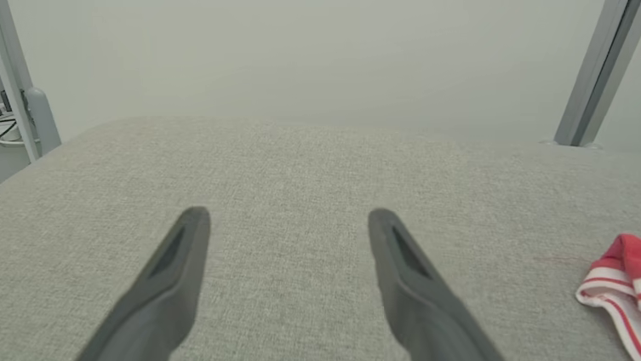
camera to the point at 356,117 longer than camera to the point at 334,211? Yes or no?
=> yes
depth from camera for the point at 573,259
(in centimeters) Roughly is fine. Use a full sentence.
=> The range from the camera to the point at 573,259 is 25 cm.
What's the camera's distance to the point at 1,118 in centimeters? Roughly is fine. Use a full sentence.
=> The point at 1,118 sits 124 cm from the camera.
